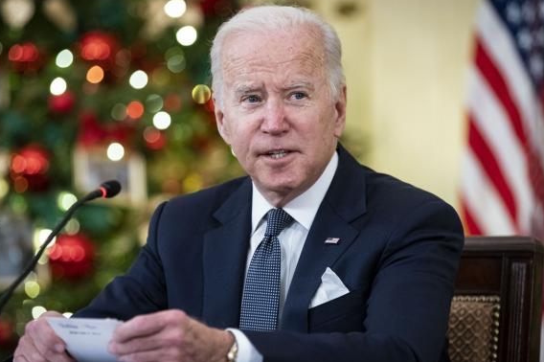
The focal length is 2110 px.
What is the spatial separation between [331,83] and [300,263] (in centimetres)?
43

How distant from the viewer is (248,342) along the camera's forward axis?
3.37m

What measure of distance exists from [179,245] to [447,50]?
22.2 ft

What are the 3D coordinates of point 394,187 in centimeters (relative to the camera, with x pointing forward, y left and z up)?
(458, -26, -1)

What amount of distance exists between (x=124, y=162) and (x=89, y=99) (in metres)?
0.34

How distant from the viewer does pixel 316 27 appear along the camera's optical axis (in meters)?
4.42

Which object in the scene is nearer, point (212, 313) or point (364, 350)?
point (364, 350)

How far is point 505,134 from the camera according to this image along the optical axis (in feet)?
29.1

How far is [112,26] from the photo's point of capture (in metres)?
9.95

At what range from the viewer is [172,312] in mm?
3175

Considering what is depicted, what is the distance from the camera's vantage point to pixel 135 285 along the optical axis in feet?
16.0

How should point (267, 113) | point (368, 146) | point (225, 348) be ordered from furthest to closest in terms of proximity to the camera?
point (368, 146) > point (267, 113) > point (225, 348)

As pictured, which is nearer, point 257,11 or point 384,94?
point 257,11

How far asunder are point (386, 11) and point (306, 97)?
24.4ft

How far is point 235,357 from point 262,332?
159 millimetres

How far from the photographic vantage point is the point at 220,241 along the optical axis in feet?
15.3

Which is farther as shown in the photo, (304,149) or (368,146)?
(368,146)

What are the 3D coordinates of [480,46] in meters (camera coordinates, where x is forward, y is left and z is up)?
(9.02, -0.89, 0.57)

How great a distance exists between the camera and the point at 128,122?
961 cm

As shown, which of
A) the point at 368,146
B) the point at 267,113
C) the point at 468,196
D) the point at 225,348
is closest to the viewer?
the point at 225,348

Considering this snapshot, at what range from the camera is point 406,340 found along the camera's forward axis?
374 cm

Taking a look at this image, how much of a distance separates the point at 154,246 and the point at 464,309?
74cm

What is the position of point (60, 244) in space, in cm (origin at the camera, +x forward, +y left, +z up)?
(933, 93, -28)
